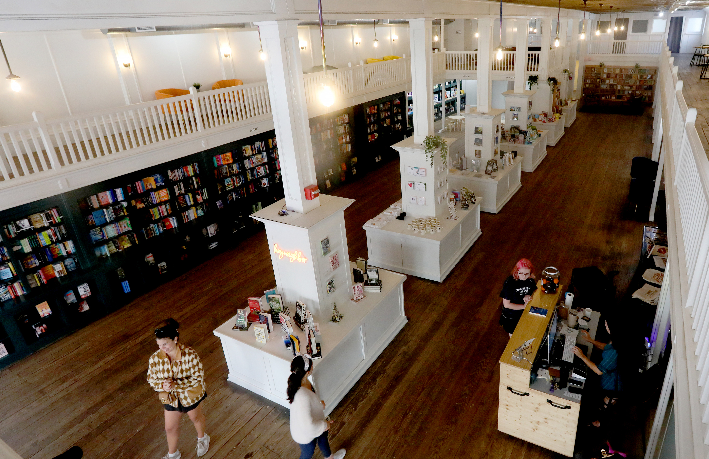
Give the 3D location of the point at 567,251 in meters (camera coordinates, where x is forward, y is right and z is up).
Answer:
(7.99, 3.99, -0.42)

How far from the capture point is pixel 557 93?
16.5m

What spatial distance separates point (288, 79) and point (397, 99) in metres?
10.4

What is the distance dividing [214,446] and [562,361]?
382 centimetres

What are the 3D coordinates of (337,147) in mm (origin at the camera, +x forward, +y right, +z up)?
(12637, -471, 2333)

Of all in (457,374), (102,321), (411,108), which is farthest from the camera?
(411,108)

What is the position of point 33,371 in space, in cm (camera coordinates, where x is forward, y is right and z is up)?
(646, -458, -204)

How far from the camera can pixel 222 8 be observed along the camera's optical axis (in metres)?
4.48

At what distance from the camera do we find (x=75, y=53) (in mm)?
9063

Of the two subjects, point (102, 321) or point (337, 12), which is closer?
point (337, 12)

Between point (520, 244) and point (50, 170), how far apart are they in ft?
26.0

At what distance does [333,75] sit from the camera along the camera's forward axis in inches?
452

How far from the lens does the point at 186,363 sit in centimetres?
435

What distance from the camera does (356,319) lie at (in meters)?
5.56

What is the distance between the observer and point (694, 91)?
36.2 ft

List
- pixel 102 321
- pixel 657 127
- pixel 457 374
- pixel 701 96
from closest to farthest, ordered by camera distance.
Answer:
pixel 457 374
pixel 102 321
pixel 701 96
pixel 657 127

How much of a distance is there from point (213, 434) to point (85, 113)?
5077 mm

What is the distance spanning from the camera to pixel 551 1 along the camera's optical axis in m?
11.5

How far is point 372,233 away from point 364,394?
11.0ft

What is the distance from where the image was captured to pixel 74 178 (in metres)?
6.91

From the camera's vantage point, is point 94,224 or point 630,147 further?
point 630,147

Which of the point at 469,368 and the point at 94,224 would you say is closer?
the point at 469,368

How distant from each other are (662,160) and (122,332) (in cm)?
1083
